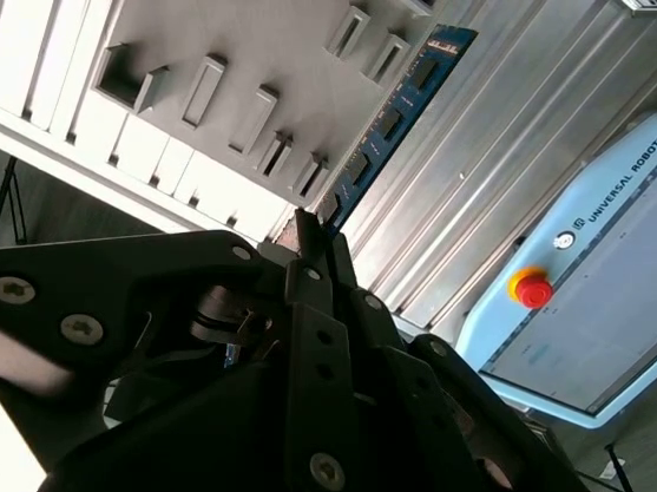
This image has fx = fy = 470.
<question>How wide is the red stop button, for grasping purposes (meters)? No need to be exact. Digits only.</question>
<answer>0.04</answer>
<question>Tell me the distance from the camera to the red stop button. Answer in meters. No need to be exact. Digits only.</question>
<answer>0.41</answer>
